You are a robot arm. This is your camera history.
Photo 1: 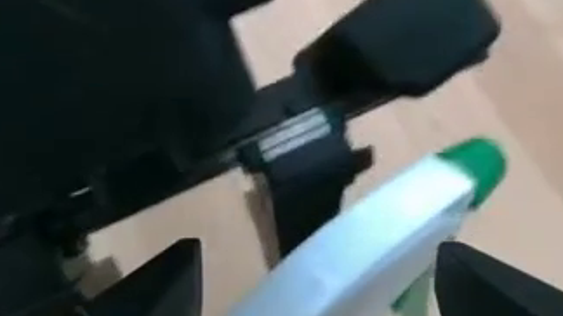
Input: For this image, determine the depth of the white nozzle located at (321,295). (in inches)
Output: 4.0in
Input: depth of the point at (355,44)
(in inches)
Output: 5.6in
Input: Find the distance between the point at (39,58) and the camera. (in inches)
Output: 2.9in
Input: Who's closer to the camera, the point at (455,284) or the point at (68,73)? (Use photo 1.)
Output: the point at (68,73)
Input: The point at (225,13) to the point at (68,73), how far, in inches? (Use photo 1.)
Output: 0.9in
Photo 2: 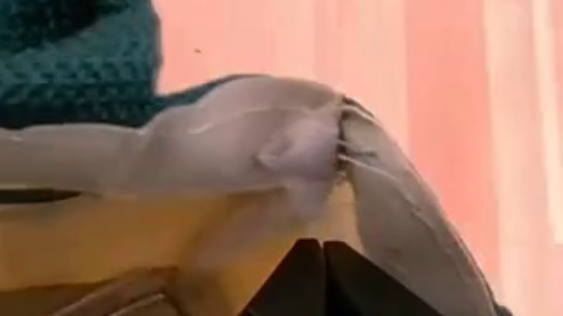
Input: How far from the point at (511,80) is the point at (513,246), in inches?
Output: 3.2in
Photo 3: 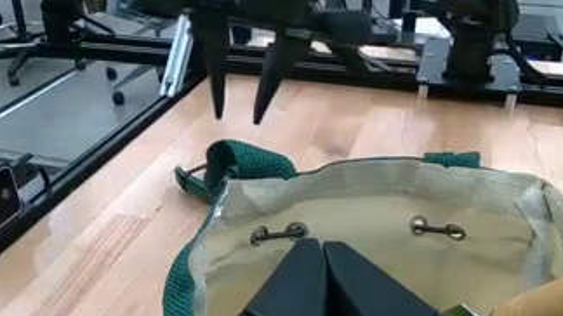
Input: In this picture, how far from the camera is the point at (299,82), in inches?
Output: 30.0in
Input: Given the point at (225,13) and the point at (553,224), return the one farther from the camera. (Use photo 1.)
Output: the point at (553,224)
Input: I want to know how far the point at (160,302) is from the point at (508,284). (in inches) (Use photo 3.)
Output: 9.1in
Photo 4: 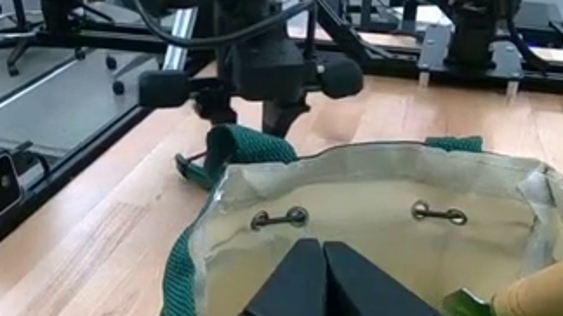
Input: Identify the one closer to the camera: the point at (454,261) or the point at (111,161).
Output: the point at (454,261)
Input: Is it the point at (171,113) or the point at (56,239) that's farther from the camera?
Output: the point at (171,113)
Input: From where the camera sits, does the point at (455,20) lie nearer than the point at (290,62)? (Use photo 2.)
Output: no
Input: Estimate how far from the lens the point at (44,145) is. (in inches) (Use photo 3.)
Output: 92.5in
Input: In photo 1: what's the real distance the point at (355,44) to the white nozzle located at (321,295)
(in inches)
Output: 2.6in
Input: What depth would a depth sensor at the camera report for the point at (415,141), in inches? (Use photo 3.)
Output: 23.7in
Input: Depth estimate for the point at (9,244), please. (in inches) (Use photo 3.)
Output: 17.2in
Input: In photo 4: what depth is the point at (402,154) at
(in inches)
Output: 9.4in
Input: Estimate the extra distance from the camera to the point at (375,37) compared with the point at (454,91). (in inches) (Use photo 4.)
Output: 6.0in
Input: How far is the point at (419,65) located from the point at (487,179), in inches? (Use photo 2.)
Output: 2.4in
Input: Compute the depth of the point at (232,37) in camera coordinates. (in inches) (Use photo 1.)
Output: 3.3in
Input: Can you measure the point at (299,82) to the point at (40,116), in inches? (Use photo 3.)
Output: 85.4in
